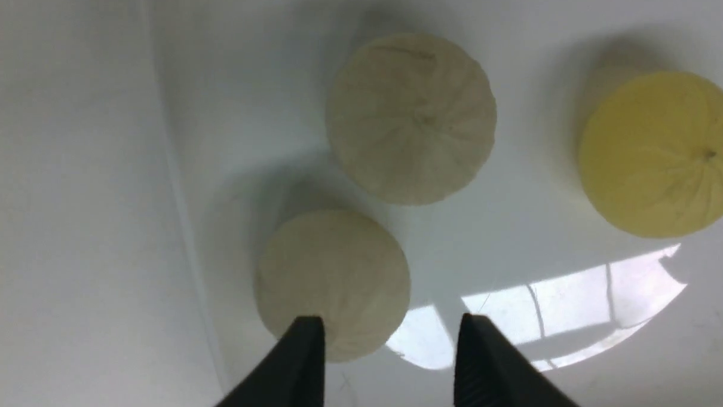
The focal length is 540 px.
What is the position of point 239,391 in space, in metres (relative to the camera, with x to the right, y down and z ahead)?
(-0.019, 0.029, 0.084)

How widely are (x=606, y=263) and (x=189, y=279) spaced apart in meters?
0.157

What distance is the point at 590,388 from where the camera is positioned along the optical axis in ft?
0.732

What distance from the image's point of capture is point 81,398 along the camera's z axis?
7.92 inches

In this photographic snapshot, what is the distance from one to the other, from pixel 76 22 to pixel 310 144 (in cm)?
8.0

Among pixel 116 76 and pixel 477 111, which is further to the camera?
pixel 116 76

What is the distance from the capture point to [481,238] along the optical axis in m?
0.200

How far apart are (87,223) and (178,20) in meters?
0.074

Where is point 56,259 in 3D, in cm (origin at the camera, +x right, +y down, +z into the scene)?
(-10.4, 1.9, 18.7)

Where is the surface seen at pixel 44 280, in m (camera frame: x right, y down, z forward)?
(-0.109, 0.027, 0.188)

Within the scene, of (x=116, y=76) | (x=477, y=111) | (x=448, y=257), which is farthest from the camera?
(x=448, y=257)

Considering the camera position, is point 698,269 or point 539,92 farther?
point 698,269

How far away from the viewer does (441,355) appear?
0.212 meters

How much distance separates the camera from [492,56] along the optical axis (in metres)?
0.181

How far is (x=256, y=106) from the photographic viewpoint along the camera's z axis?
0.581 feet

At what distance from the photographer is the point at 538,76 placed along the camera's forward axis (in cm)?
18.5

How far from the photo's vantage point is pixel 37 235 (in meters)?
0.184

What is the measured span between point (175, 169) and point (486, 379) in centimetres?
13.1

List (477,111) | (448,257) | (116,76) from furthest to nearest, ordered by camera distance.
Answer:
(448,257) → (116,76) → (477,111)

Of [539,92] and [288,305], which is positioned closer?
[288,305]

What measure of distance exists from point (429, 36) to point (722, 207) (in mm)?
107

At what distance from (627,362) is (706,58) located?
0.122 metres

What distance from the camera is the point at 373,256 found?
16.0cm
